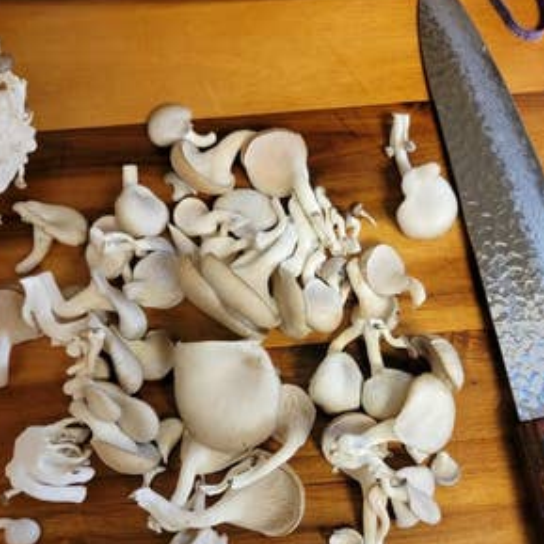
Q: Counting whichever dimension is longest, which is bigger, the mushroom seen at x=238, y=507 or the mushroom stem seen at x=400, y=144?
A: mushroom
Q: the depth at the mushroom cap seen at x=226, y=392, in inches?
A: 23.6
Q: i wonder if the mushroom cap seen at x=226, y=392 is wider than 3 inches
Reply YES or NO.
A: NO
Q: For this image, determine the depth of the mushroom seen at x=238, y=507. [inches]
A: 24.1
